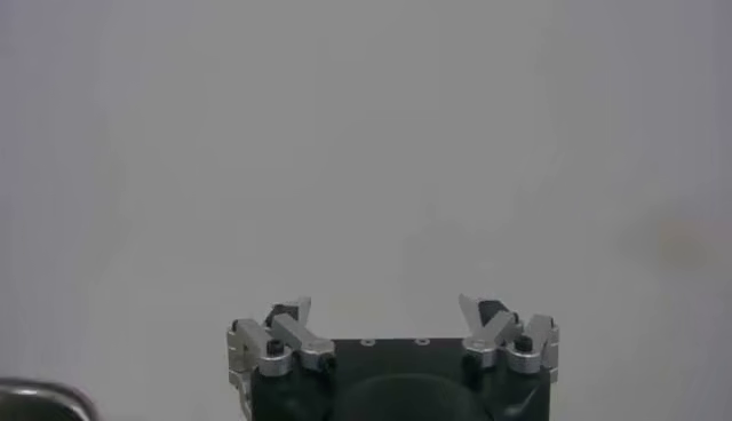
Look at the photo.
d(the point at (329, 306), the point at (379, 304)) (inches) = 1.6
camera-to-point at (348, 261) distance (inches) = 12.0
distance camera to the point at (329, 306) (inches) = 12.1
